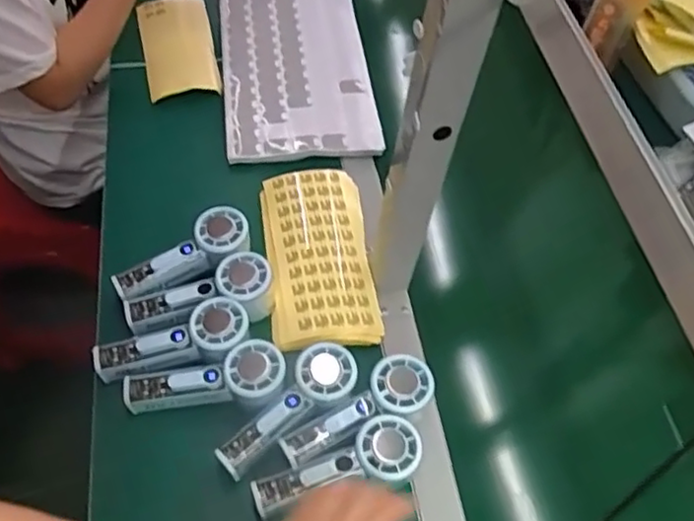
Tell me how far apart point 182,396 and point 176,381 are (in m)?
0.016

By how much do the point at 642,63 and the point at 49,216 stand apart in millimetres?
922

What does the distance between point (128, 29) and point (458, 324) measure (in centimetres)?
140.7

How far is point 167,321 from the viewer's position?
2.135ft

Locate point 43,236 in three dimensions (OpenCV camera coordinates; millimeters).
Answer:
(-532, -41, 1094)

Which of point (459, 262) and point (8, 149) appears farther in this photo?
point (459, 262)

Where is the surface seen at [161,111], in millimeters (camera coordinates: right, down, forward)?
(-258, -202, 881)

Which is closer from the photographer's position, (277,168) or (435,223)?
(277,168)

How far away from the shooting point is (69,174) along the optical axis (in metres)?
0.969

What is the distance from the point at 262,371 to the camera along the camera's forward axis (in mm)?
593

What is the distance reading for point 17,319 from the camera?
1.474 meters

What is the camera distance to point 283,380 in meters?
0.599

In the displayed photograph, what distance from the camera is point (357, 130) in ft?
2.772

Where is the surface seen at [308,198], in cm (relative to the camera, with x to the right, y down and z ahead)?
(-4.9, -7.1, 76.7)

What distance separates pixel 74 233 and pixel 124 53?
0.334 metres

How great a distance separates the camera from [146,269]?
2.206ft

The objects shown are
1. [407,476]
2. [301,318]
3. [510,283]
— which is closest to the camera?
[407,476]

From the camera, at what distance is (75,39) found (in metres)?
0.834

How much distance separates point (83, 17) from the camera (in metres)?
0.837

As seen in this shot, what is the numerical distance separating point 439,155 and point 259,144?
0.317 m

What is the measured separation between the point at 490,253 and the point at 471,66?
4.924ft

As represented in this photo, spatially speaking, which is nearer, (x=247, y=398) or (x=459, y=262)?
(x=247, y=398)

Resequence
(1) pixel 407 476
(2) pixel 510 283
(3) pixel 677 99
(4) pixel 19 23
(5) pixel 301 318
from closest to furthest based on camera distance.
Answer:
(1) pixel 407 476
(5) pixel 301 318
(4) pixel 19 23
(3) pixel 677 99
(2) pixel 510 283
